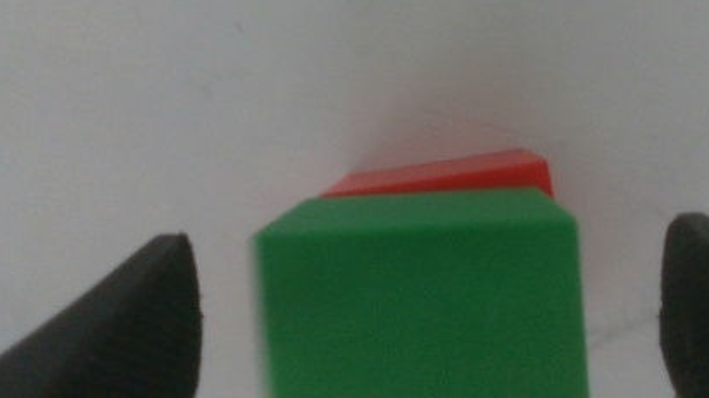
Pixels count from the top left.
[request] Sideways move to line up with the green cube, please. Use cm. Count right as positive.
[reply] -0.4
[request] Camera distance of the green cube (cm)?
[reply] 11.5
